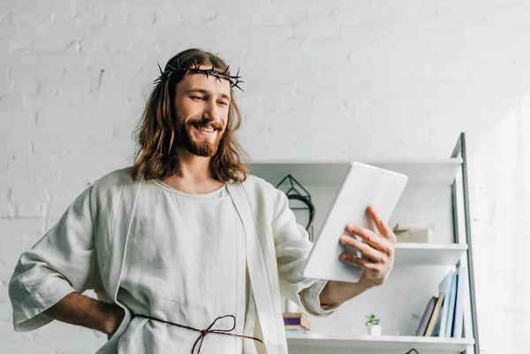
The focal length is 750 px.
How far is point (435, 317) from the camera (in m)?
2.74
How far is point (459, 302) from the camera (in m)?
2.66
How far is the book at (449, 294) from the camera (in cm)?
269.1
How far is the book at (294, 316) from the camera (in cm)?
270.3
